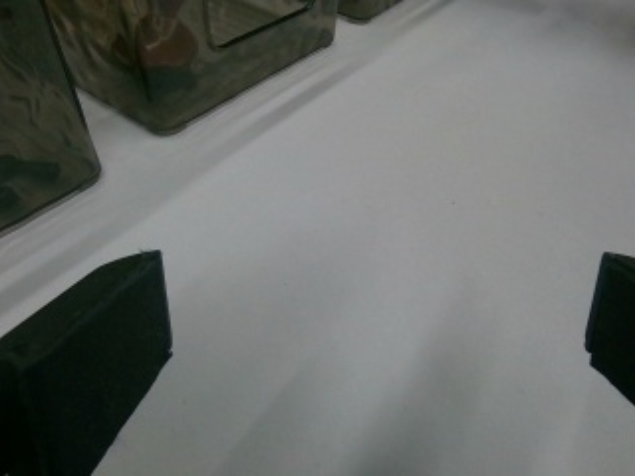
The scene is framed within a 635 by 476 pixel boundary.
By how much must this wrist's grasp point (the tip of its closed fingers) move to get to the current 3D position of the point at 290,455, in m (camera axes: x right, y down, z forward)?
(-0.023, 0.056, 0.013)

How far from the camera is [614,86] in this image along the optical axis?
0.291 meters

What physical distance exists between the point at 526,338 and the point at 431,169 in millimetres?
95

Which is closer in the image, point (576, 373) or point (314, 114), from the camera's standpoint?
point (576, 373)

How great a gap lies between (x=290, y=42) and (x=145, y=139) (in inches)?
4.04

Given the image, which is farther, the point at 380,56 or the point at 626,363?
the point at 380,56

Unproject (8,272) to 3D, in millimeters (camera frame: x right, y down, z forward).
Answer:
(-110, 12, 159)

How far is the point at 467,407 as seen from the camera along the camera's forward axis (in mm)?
138

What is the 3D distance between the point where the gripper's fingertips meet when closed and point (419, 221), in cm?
8.5

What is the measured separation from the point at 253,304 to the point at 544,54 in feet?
0.974

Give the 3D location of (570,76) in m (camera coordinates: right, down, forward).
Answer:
(0.180, -0.115, 0.295)

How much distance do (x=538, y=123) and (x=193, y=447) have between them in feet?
0.811

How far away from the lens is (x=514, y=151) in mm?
231

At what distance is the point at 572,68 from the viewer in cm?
30.3

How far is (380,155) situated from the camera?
8.59 inches

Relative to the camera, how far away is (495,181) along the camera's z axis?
213 millimetres

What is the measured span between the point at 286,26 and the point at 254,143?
0.252 ft

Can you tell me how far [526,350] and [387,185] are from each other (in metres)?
0.094

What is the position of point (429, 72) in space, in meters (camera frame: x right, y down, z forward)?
(0.074, -0.109, 0.280)

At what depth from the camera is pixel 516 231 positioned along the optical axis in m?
0.191

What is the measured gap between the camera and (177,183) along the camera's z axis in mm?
194

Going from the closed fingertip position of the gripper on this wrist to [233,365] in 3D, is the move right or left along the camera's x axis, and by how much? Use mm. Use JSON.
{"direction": "left", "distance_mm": 43}

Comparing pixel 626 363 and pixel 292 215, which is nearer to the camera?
pixel 626 363

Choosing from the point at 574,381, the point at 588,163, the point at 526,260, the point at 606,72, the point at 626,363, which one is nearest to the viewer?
the point at 626,363

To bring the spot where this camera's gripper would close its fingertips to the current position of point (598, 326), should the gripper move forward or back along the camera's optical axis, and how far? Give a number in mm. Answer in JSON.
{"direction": "back", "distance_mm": 32}

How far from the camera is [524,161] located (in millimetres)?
226

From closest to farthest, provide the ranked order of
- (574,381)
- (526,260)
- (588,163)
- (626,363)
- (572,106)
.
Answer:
(626,363)
(574,381)
(526,260)
(588,163)
(572,106)
